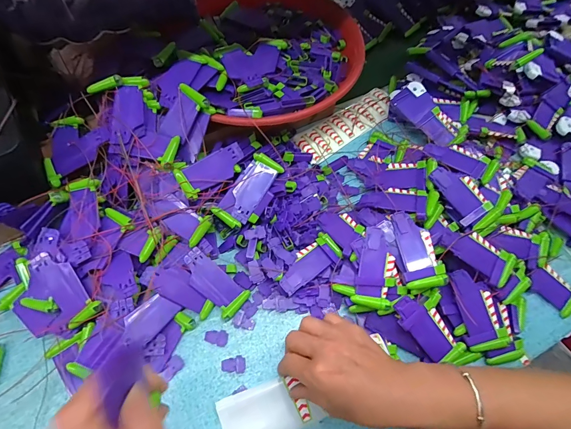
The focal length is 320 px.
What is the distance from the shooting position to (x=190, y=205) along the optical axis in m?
0.397

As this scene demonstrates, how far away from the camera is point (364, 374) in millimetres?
286

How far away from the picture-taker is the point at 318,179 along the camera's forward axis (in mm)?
462

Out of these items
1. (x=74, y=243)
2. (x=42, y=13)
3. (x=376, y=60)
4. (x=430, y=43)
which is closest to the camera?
(x=74, y=243)

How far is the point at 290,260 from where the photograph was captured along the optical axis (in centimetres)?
39.2

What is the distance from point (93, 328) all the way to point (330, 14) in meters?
0.567

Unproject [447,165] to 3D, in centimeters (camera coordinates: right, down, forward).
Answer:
(21.5, -6.5, 42.2)

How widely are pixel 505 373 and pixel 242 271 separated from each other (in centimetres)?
29.5

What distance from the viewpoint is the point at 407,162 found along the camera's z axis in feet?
1.459

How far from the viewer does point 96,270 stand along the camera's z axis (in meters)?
0.363

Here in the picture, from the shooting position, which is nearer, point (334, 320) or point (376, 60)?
point (334, 320)

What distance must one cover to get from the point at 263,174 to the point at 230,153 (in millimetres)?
51

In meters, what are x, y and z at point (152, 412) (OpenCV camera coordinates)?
(-0.080, 0.119, 0.191)

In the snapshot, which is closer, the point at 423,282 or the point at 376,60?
the point at 423,282

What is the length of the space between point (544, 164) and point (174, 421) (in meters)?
0.590

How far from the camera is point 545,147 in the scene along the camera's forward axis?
0.488m

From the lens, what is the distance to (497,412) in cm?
28.6

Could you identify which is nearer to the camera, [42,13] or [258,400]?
[258,400]

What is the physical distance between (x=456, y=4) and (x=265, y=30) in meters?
0.437

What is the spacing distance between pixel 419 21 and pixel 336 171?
416 millimetres

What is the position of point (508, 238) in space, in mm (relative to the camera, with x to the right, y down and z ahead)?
(284, 30, 404)

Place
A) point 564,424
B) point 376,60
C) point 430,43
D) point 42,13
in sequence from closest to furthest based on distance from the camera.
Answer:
point 564,424 → point 42,13 → point 430,43 → point 376,60

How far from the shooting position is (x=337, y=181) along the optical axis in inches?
18.33
